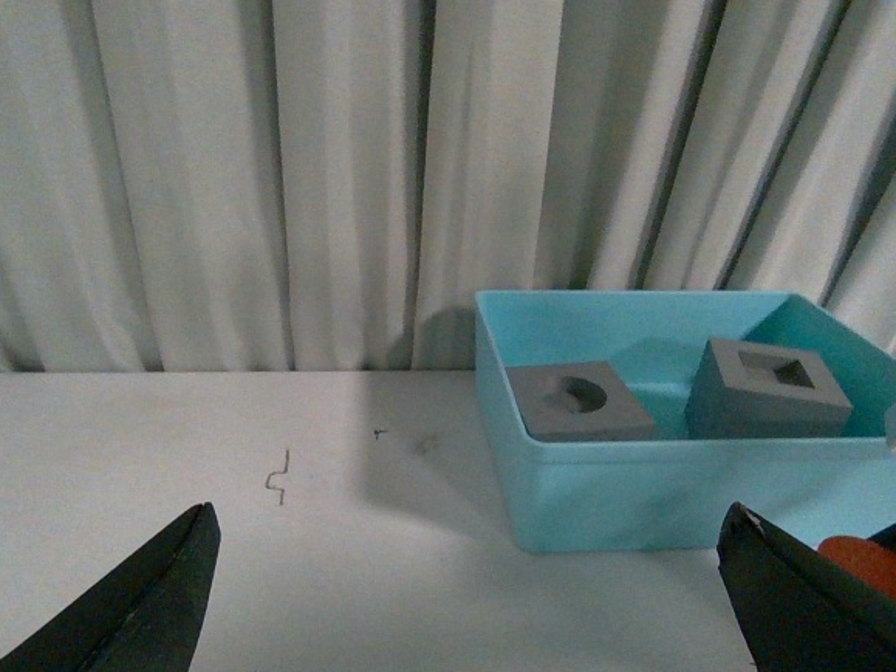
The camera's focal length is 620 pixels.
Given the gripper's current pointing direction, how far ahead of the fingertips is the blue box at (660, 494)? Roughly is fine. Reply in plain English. The blue box: 23 centimetres.
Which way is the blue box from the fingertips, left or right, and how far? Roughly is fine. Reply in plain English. Around 16 centimetres right.
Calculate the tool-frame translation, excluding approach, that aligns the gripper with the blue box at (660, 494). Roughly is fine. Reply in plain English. It's 16 centimetres right and 20 centimetres down.
